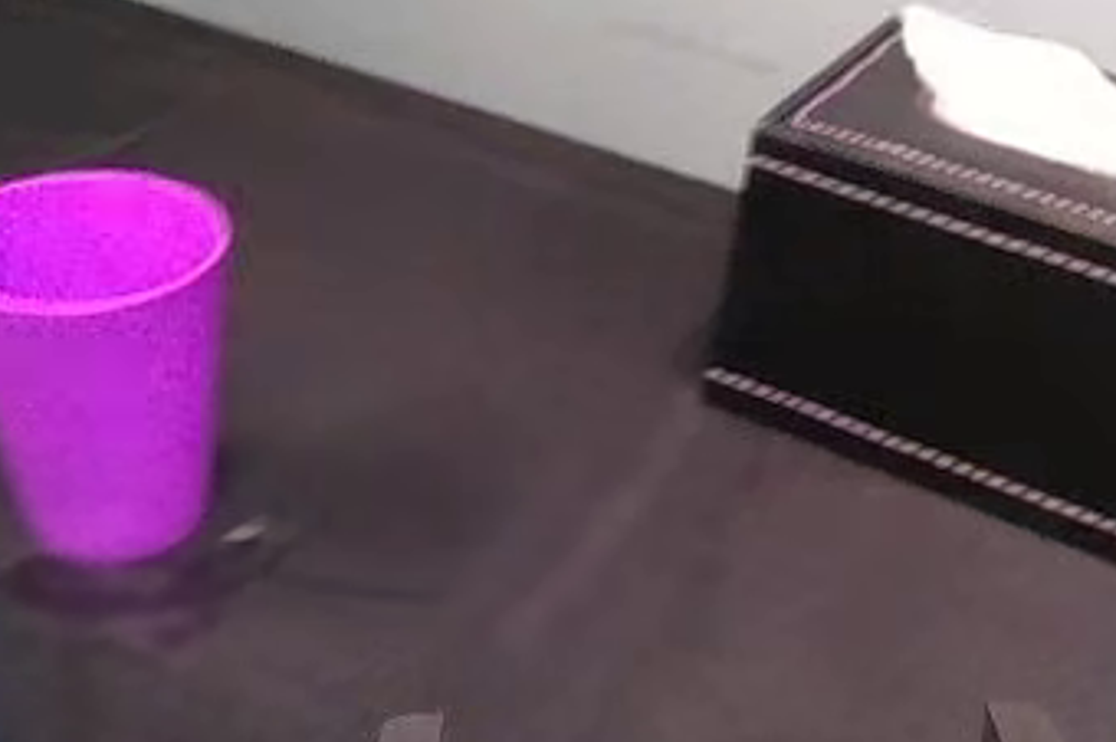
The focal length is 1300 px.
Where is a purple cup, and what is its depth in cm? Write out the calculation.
Pixel: (77, 277)
Endpoints: (77, 172), (77, 559)
Size in pixels = 559 − 172 = 387 px
True size ≈ 9.6 cm
Depth = focal length × true size ÷ size in pixels = 1300 × 9.6 ÷ 387 = 32.2 cm
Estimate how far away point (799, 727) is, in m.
0.31
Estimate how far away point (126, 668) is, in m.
0.30
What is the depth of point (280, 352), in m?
0.41
